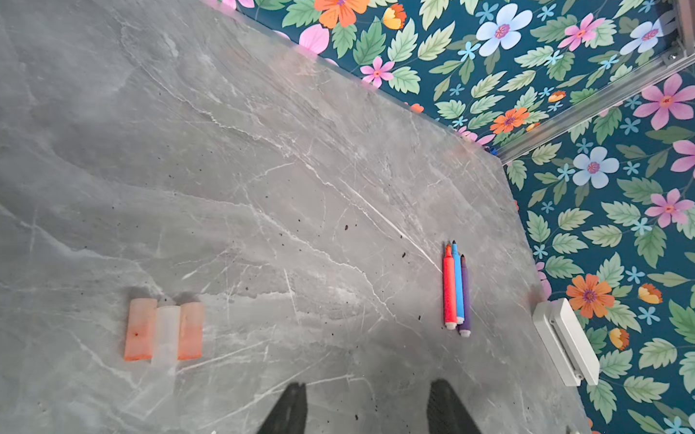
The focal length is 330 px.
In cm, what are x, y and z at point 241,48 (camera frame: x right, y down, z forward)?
(-12.1, -18.2, 38.4)

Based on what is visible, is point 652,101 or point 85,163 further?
point 652,101

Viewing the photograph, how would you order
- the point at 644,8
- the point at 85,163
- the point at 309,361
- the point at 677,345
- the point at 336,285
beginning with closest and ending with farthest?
the point at 85,163
the point at 309,361
the point at 336,285
the point at 644,8
the point at 677,345

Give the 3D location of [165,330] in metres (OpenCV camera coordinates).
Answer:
(-0.122, 0.072, 0.231)

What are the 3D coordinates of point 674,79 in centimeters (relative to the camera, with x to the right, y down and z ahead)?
(65.4, -25.7, 59.9)

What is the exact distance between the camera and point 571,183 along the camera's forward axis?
72.4 centimetres

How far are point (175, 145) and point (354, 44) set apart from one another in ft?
1.044

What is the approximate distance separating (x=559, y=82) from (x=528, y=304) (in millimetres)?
429

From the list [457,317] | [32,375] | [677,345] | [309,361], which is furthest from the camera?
[677,345]

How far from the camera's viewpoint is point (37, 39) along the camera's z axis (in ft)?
0.851

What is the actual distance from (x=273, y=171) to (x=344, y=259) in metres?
0.118

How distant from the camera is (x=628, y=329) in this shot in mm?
622

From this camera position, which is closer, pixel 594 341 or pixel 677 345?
pixel 677 345

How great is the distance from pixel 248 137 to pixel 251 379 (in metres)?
0.216

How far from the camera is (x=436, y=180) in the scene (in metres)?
0.559

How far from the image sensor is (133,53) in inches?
11.88

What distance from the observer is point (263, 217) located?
323 millimetres

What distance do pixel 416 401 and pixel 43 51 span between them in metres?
0.445

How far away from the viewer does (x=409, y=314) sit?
399 millimetres

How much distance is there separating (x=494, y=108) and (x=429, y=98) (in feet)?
0.549

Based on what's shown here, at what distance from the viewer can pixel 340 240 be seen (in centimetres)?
37.4

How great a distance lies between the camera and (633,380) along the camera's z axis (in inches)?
23.95

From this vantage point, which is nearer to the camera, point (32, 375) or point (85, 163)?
point (32, 375)
